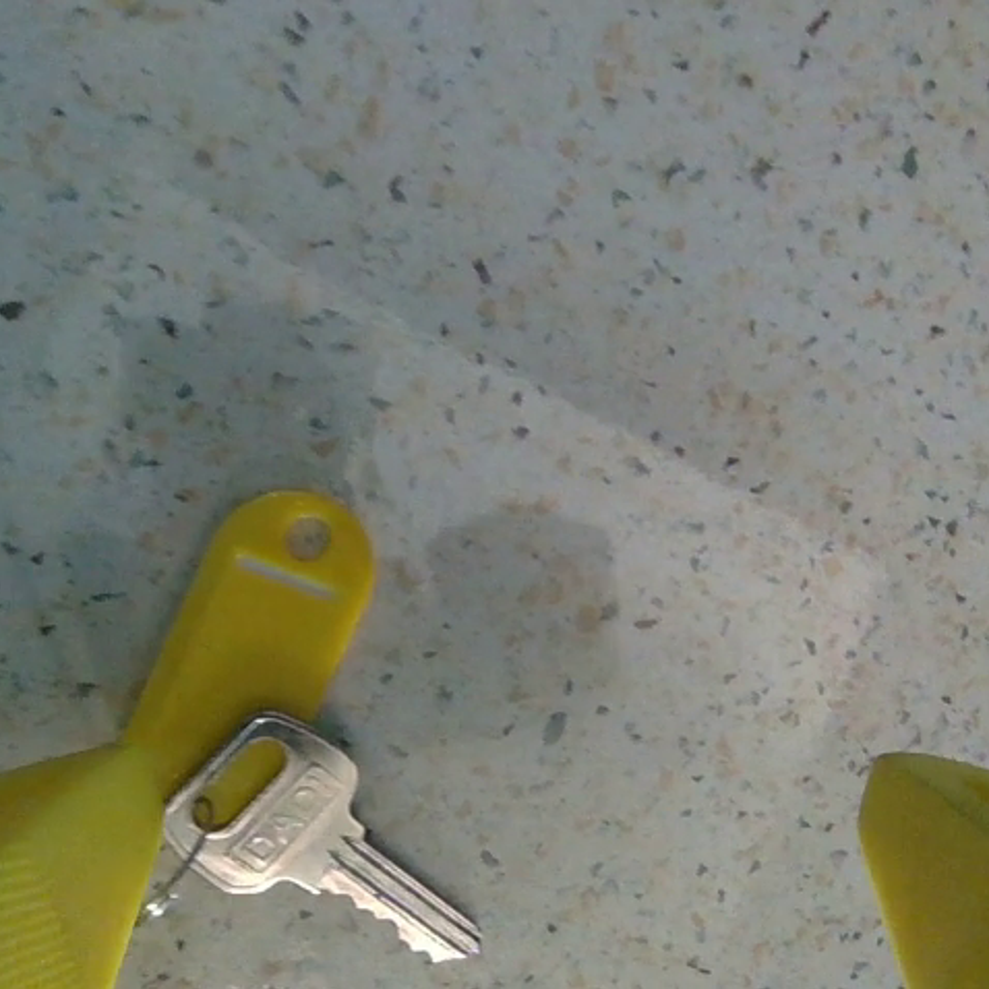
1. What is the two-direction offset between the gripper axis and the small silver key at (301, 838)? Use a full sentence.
The sideways and vertical offset from the gripper's axis to the small silver key at (301, 838) is 1.2 in to the left and 0.9 in down.
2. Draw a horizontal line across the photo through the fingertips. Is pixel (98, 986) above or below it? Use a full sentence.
Pixel (98, 986) appears below the fingertips in the photo.
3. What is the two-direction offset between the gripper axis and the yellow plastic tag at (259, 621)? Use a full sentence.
The sideways and vertical offset from the gripper's axis to the yellow plastic tag at (259, 621) is 1.3 in to the left and 0.4 in up.
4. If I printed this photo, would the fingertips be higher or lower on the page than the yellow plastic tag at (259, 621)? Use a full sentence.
The fingertips are lower in the photo.
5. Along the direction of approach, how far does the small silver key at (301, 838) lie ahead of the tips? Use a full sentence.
Projected onto the approach axis, the distance from the fingertips to the small silver key at (301, 838) comes to 0.4 in.
